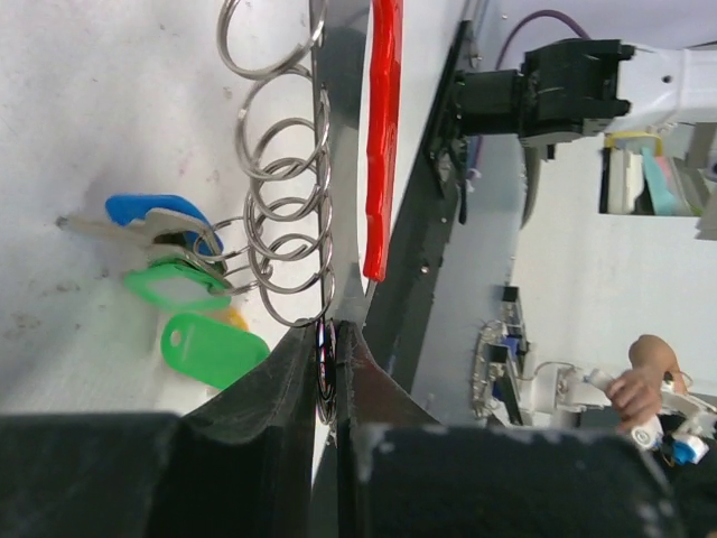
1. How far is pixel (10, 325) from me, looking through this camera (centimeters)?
13.4 cm
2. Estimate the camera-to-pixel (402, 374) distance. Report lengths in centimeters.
43.5 cm
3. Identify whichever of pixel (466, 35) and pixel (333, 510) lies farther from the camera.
pixel (466, 35)
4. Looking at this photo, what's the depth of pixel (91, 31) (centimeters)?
15.0 cm
